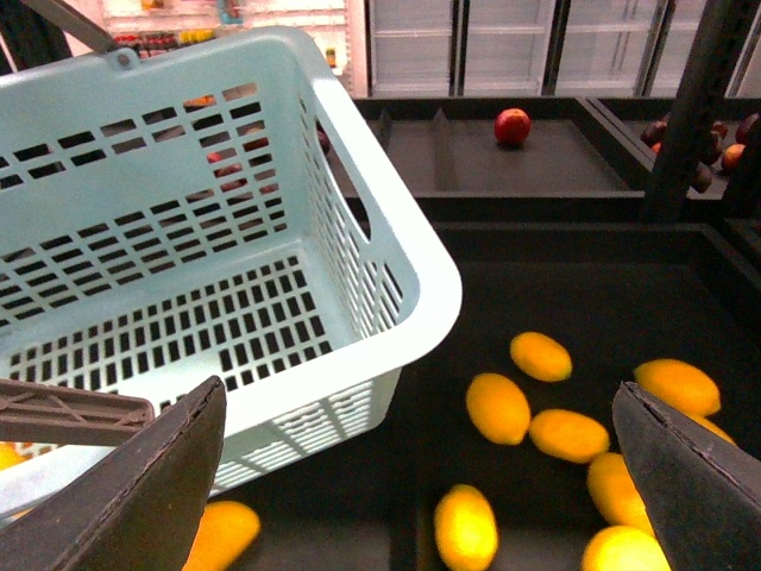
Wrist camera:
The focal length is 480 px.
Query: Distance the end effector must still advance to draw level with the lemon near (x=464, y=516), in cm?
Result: 18.3
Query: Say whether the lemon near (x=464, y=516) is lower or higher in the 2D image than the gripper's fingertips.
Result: lower
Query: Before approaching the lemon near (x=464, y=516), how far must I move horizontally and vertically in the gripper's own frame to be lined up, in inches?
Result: right 2.5, then down 12.1
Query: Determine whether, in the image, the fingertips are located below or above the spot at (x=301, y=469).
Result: above
